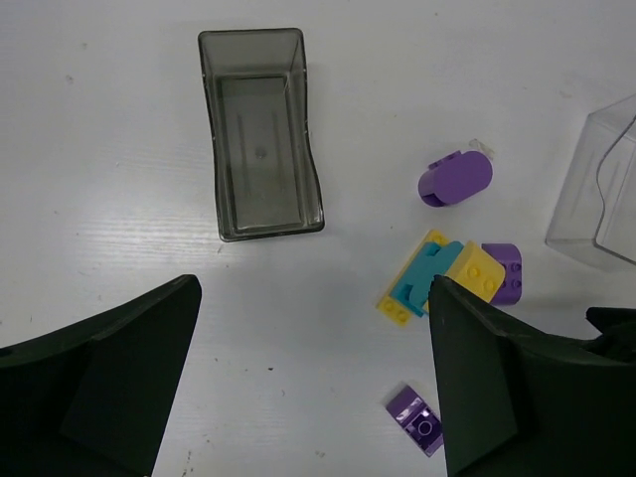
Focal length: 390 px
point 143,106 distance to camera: 343 mm
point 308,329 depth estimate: 363 mm
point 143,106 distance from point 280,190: 141 mm
